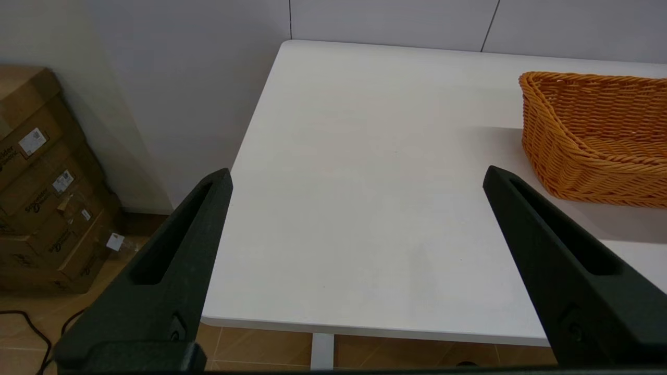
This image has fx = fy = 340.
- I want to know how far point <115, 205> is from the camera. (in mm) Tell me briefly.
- Point <115, 205> has a depth from the camera of 1075 mm.
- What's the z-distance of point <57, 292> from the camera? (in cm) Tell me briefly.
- Point <57, 292> appears at a camera distance of 97.6 cm.
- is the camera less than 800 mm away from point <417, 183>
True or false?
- true
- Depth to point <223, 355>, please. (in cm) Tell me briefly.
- The estimated depth of point <223, 355> from the camera is 85.2 cm.
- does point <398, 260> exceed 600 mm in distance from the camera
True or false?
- false
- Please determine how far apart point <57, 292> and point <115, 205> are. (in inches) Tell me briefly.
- The vector from point <57, 292> to point <115, 205> has a length of 11.4 in.
